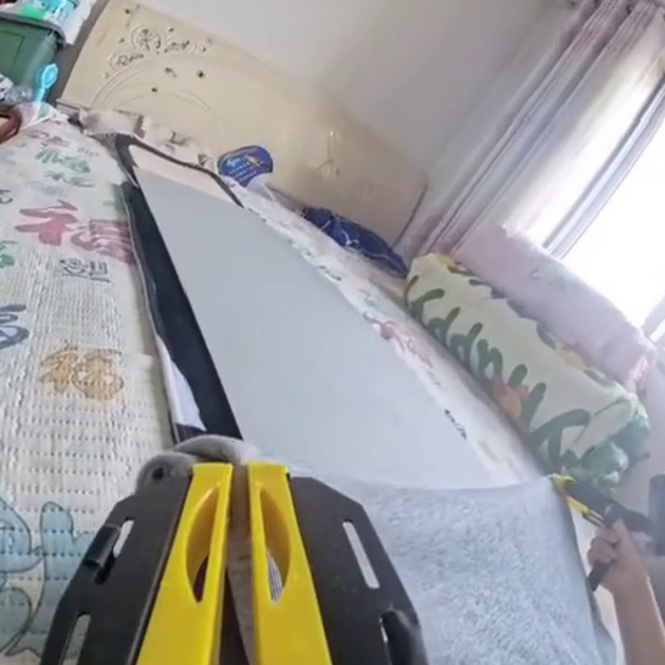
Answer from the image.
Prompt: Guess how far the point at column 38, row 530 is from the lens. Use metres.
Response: 0.202

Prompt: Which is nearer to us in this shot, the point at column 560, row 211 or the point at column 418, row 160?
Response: point at column 560, row 211

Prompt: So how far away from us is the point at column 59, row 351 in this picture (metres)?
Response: 0.367

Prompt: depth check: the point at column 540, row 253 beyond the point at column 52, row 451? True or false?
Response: true

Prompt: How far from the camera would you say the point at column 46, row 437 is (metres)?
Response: 0.271

